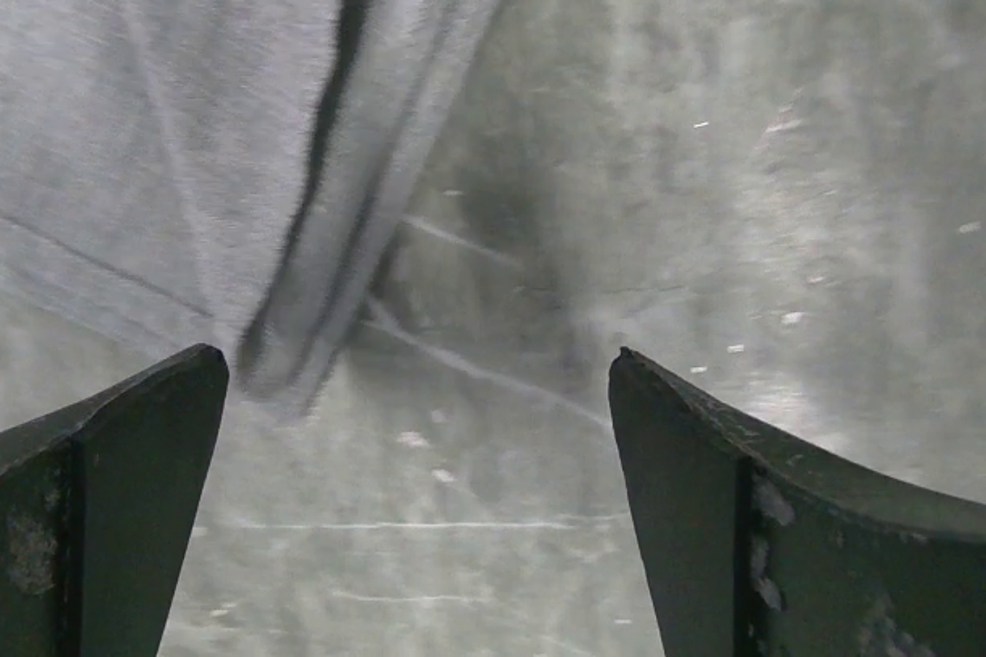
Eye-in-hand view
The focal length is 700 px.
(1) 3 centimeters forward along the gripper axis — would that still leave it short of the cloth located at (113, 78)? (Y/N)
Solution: Y
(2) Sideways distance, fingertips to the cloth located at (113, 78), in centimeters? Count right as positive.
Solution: -8.1
